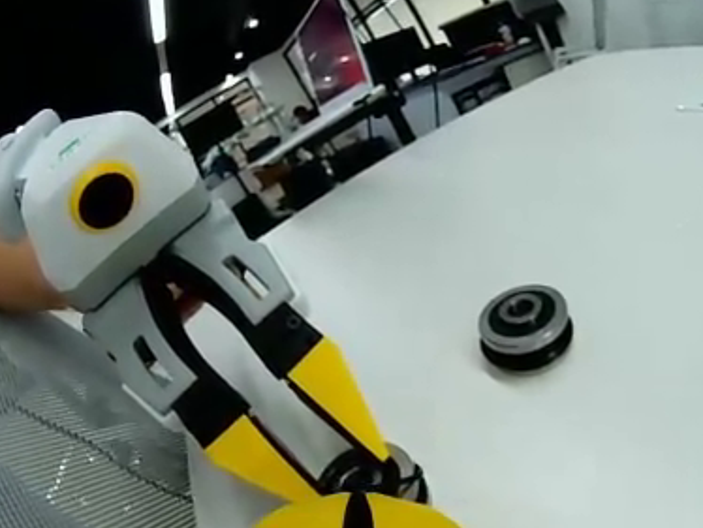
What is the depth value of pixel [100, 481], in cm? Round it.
17

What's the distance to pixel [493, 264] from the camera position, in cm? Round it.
24

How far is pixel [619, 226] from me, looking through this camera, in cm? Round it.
21

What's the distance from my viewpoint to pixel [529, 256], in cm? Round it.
23

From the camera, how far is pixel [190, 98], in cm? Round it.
444

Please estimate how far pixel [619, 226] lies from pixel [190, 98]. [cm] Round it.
520

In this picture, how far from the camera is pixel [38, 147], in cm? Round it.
12

